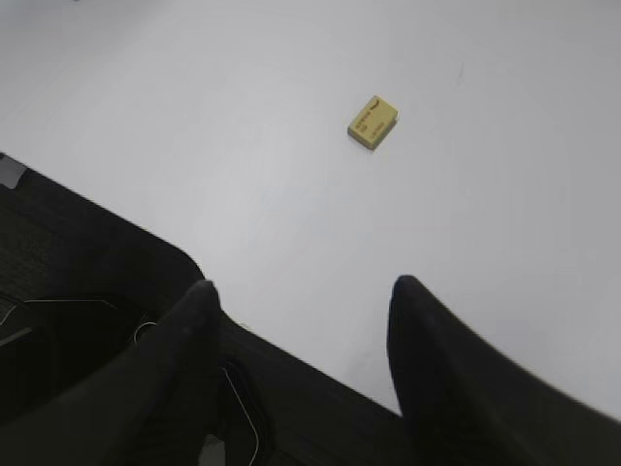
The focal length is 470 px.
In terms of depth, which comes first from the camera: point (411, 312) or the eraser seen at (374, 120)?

Point (411, 312).

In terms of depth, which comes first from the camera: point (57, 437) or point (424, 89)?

Point (57, 437).

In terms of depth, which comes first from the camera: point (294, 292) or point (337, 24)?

Point (294, 292).

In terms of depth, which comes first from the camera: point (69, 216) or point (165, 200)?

Point (165, 200).

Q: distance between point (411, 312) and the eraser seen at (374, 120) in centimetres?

~24.6 centimetres.

